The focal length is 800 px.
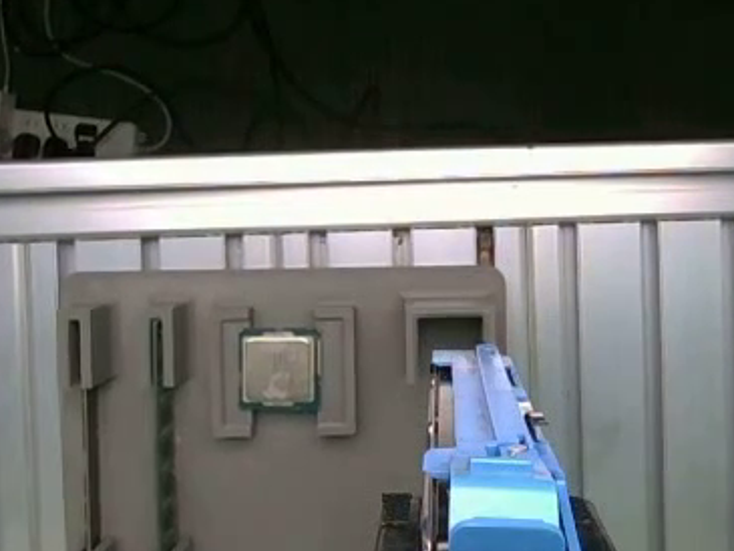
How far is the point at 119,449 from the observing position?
389mm

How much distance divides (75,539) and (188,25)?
3.211ft

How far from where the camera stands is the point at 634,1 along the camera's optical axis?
45.87 inches

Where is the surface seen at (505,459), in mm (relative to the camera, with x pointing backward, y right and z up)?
(-146, 26, -33)

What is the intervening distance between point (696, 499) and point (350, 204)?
22.3cm

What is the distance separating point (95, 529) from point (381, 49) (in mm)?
944

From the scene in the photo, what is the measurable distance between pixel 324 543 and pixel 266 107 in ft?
3.023

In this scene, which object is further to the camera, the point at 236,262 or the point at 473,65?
the point at 473,65

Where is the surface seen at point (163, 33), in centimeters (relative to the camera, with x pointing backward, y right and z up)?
(-122.1, -30.7, 37.0)

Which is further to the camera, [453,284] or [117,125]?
[117,125]

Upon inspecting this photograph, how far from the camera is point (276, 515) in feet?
1.271

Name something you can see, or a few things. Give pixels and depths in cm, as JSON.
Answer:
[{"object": "disk", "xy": [485, 417], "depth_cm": 17.9}, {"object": "grey tray", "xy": [208, 495], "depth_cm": 38.8}, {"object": "processor chip", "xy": [280, 371], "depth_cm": 37.0}]

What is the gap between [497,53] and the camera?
118.5 cm

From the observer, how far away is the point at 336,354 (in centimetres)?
37.1

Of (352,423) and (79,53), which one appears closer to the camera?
(352,423)

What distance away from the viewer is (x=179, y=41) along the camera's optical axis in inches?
48.03

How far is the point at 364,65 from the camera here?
47.23 inches

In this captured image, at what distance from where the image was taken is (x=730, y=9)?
1.156m
